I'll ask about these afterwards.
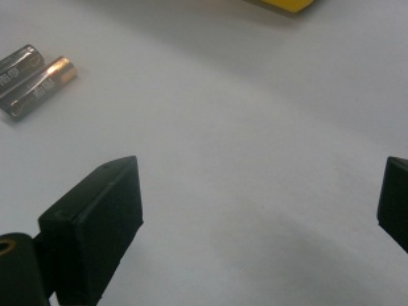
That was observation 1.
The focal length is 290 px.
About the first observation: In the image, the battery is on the left.
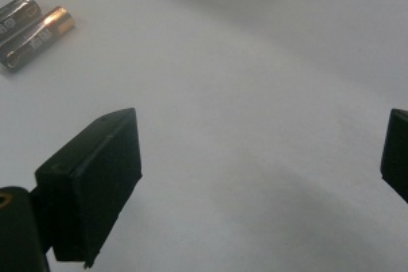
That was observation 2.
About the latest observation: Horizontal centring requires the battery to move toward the right.
